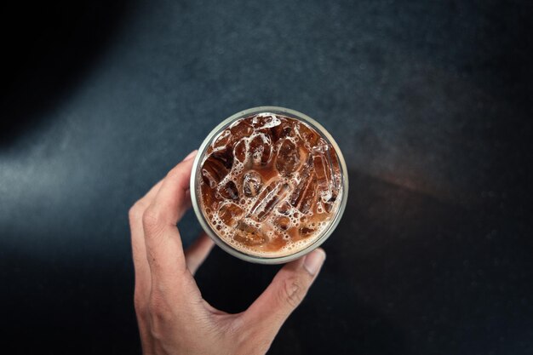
Tell me: the coffee drink seen at (269, 184) or the point at (304, 19), which is nearer the camera? Reply in plain English. The coffee drink seen at (269, 184) is nearer.
Tell me: the point at (449, 48) or the glass cup seen at (197, 191), which is nearer the camera? Reply in plain English. The glass cup seen at (197, 191) is nearer.
Tell me: the ice cube seen at (324, 171) or the point at (156, 54), which is nearer the camera? Reply in plain English. The ice cube seen at (324, 171) is nearer.
how far the ice cube seen at (324, 171) from the glass cup seen at (197, 191)
[centimetres] Reply in plain English. It comes to 7.0 cm.
What's the depth of the point at (433, 2) in this frame? [centimetres] Reply in plain English. It's about 47.9 cm away.
What is the distance between the point at (156, 54) and the coffee drink seen at (269, 184), measured point to point? [centimetres] Reply in plain English. It's about 15.3 cm.
Give the 3D distance separating the point at (433, 2) and the point at (304, 19). [centimetres] Reply in plain English. Looks like 8.7 cm.
